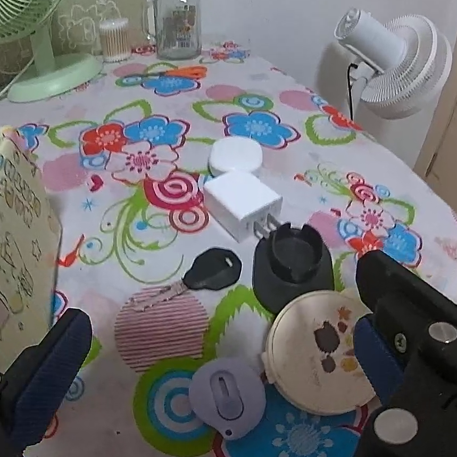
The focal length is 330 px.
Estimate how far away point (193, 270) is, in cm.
20.9
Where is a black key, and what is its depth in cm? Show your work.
Location: (213, 271)
Endpoints: (189, 269), (241, 269)
Size in the image = 241 - 189 = 52 px
Actual size ≈ 3.4 cm
Distance from the camera = focal length * actual size / size in the image = 330 * 3.4 / 52 = 21.6 cm
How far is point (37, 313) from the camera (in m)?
0.16
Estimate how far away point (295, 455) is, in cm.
13.1
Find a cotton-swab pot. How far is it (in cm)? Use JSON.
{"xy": [114, 39], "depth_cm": 49.0}
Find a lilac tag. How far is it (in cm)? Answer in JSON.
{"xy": [226, 396], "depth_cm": 14.7}
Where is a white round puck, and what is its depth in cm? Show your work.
Location: (235, 161)
Endpoints: (208, 158), (262, 153)
Size in the image = sqrt((262 - 208)^2 + (158 - 153)^2) = 54 px
Actual size ≈ 4.7 cm
Distance from the camera = focal length * actual size / size in the image = 330 * 4.7 / 54 = 28.7 cm
